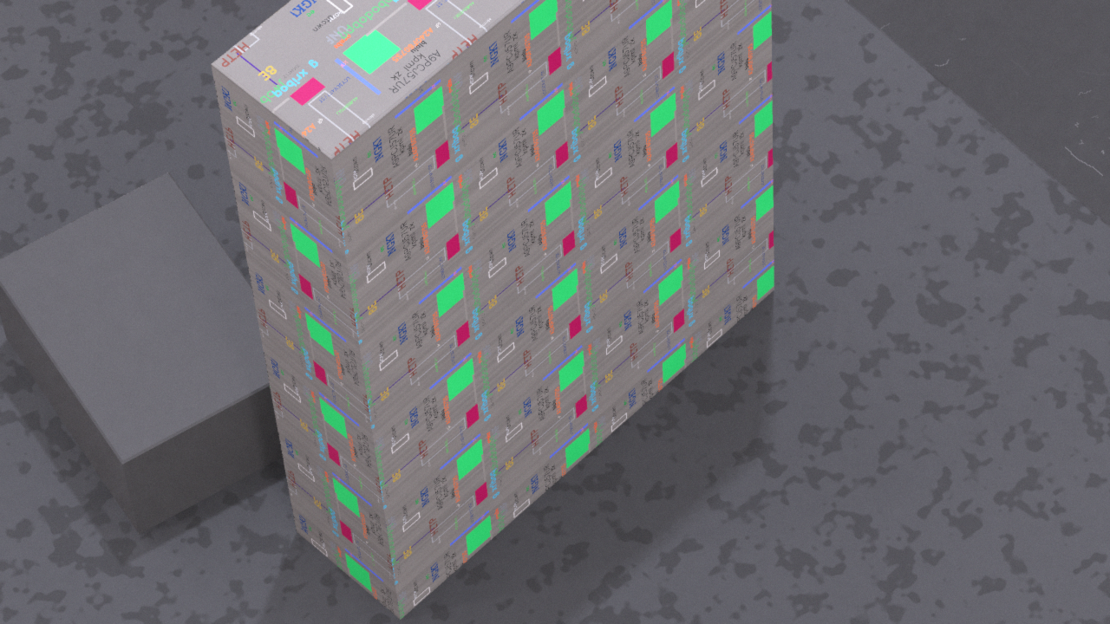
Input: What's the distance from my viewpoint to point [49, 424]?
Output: 5.5 feet.
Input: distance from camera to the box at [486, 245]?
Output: 4.9 feet.
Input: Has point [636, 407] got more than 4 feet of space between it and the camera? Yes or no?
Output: Yes.
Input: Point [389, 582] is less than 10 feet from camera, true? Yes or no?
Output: Yes.
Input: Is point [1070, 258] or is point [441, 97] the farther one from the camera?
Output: Point [1070, 258].
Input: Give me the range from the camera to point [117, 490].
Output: 5.4 feet.
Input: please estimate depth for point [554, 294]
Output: 5.1 feet.
